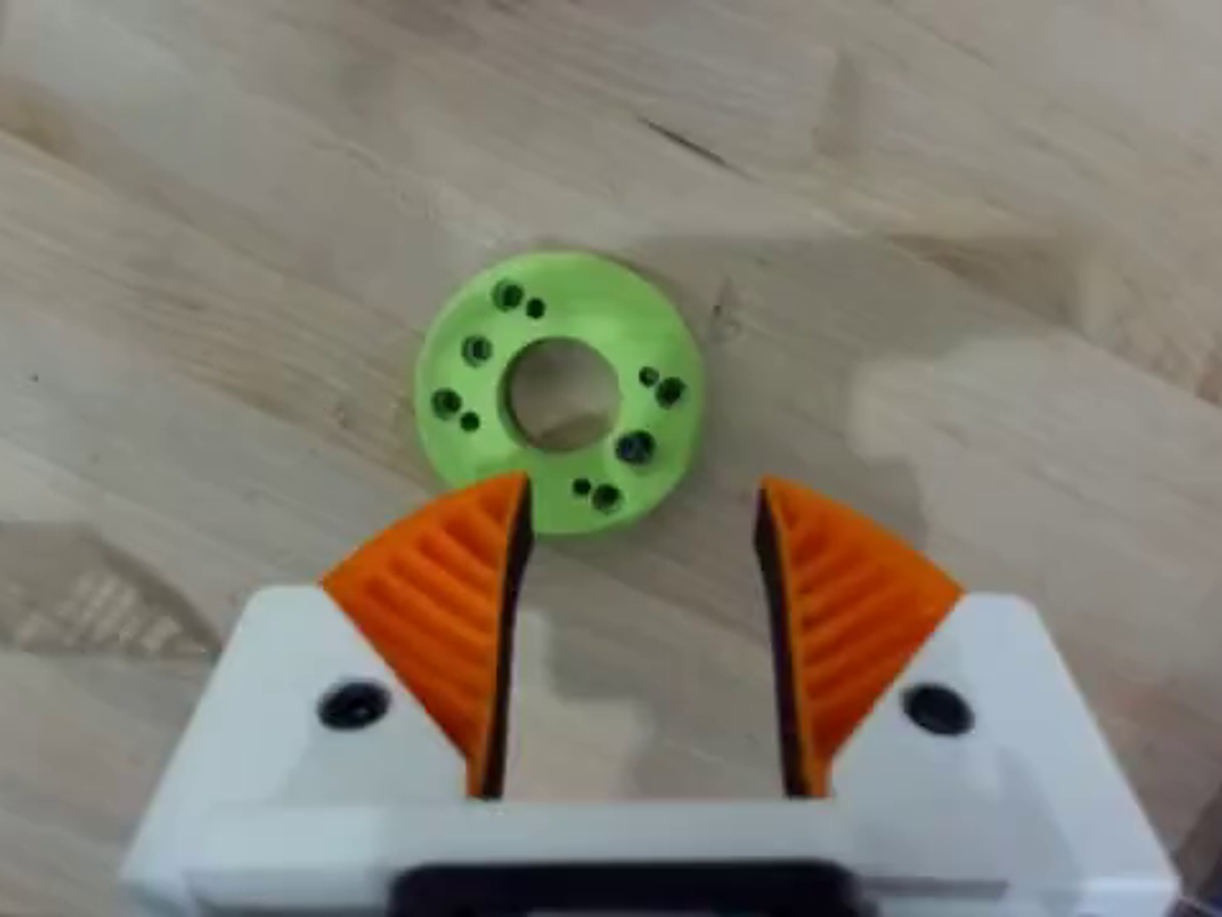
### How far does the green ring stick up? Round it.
0.02 m

